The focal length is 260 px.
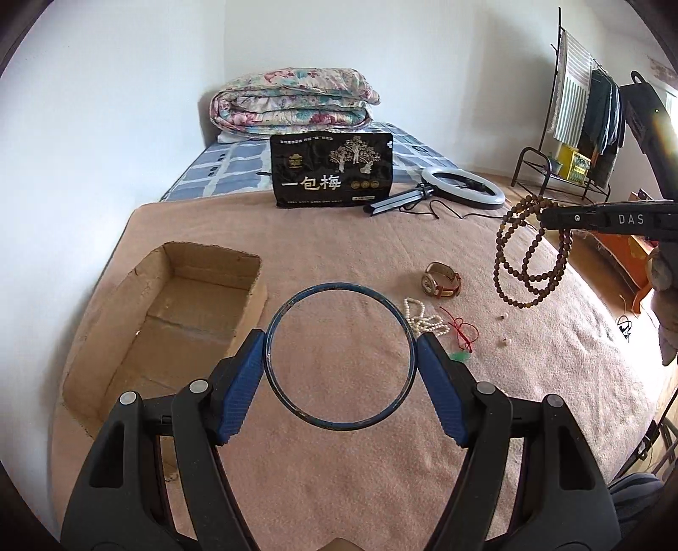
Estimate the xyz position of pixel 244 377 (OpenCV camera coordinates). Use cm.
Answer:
(-3.3, 3.9, 8.1)

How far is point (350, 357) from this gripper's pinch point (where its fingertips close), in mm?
157

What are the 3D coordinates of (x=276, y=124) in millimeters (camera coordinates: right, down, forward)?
(-275, -612, 985)

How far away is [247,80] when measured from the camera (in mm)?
828

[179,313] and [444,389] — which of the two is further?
[179,313]

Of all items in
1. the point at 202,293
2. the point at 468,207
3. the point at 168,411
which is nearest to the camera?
the point at 168,411

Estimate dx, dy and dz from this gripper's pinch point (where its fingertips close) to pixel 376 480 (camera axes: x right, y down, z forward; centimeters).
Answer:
(3.3, 15.5, 4.3)

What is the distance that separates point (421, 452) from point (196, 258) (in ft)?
1.149

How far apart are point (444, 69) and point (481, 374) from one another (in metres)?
1.879

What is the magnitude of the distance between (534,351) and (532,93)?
7.782ft

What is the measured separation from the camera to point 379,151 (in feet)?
1.548

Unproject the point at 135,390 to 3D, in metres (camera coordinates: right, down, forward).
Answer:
(-0.226, 0.138, 0.198)

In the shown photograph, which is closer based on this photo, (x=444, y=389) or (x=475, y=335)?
(x=444, y=389)

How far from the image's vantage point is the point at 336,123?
1.053 metres

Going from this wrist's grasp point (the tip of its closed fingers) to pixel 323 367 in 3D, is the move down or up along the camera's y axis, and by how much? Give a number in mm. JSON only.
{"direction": "down", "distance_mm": 72}

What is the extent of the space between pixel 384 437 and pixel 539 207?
0.840 ft

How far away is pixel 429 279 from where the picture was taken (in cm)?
34.7

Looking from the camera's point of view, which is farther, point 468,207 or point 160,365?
point 468,207

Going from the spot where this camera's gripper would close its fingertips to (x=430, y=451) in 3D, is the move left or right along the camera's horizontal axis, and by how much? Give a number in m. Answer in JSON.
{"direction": "right", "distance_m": 0.086}

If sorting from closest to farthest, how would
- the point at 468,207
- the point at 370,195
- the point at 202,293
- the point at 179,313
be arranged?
the point at 179,313 < the point at 202,293 < the point at 370,195 < the point at 468,207

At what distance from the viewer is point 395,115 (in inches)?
59.15

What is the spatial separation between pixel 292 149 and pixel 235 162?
0.447 m

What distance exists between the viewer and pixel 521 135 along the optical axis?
1655mm

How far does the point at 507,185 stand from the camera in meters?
1.745

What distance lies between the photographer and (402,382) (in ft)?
0.820

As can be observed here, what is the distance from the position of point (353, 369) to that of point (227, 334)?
14.7cm

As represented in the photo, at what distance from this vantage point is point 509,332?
297 mm
